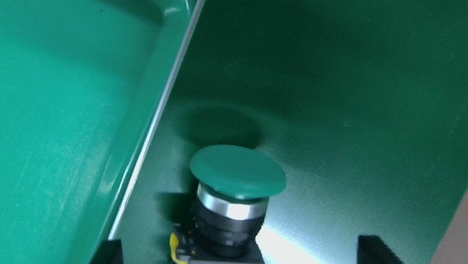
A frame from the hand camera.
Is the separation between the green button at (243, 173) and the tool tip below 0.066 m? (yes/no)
yes
